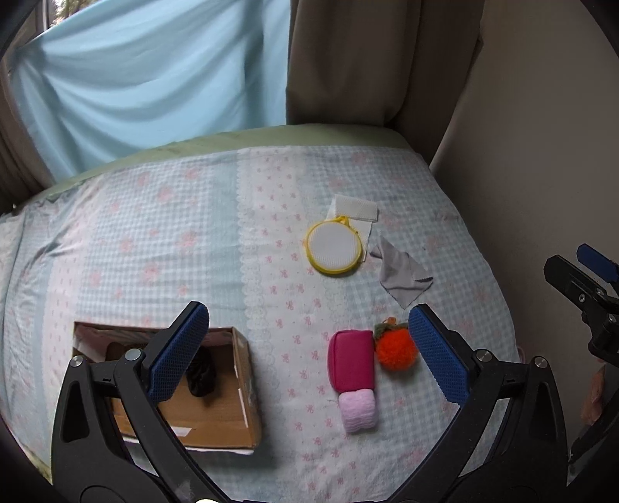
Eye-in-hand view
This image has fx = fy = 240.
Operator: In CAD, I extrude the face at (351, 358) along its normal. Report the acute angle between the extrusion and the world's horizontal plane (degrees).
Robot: 82 degrees
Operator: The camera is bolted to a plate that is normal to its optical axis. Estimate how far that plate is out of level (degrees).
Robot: 28 degrees
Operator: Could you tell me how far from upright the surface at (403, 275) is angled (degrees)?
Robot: 89 degrees
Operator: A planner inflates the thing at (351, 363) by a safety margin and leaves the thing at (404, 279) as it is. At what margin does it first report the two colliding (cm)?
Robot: 9.7cm
